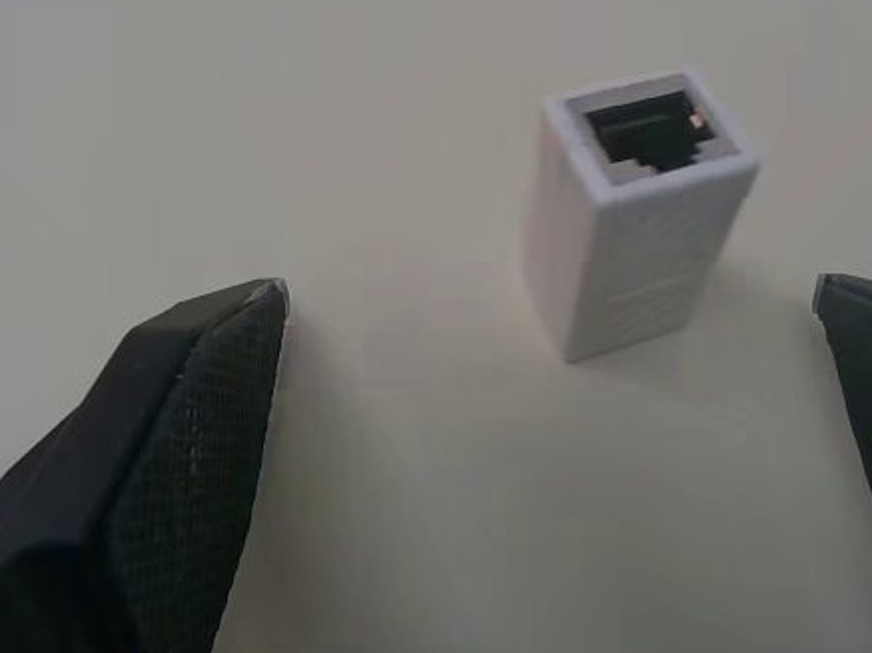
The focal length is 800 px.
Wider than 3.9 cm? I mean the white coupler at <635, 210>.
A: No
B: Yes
A
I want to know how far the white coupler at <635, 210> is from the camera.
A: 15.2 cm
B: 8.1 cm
B
